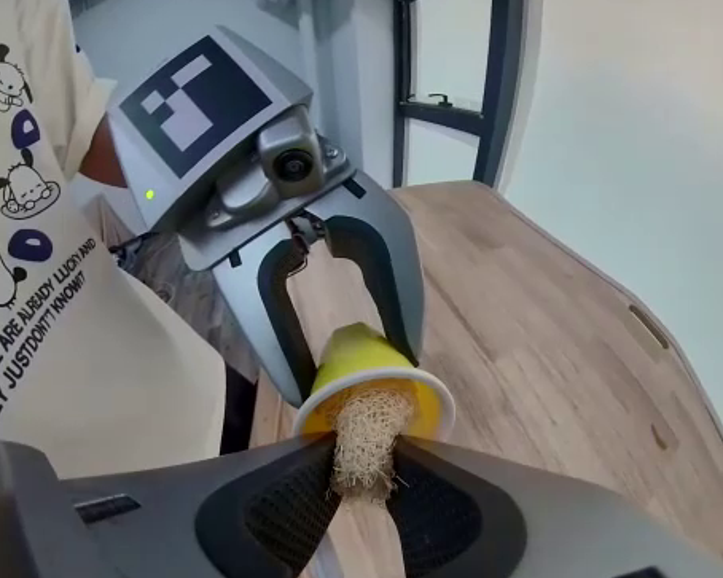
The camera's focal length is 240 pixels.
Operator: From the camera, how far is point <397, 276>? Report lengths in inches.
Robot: It's 4.9 in away.
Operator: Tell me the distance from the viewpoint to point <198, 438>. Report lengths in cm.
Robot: About 17.5 cm from the camera.
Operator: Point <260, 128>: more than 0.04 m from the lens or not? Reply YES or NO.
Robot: YES
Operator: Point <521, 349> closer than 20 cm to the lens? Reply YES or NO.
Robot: NO
